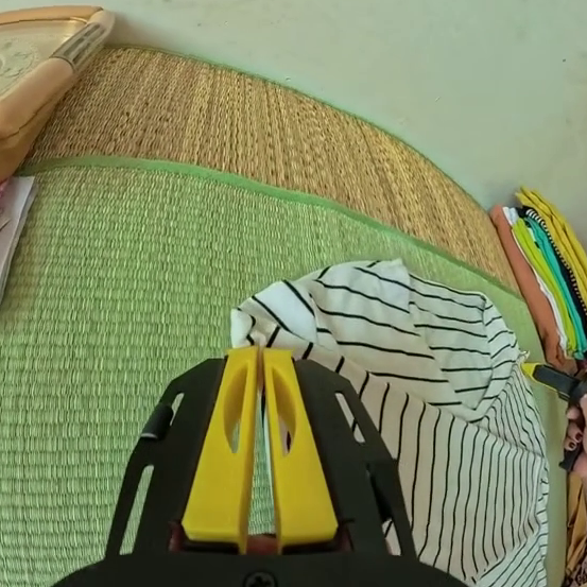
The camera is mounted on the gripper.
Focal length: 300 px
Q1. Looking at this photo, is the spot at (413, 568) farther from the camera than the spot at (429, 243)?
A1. nope

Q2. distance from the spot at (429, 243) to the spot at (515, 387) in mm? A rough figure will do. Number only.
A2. 269

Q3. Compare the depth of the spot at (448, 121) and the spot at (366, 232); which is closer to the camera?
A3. spot at (366, 232)

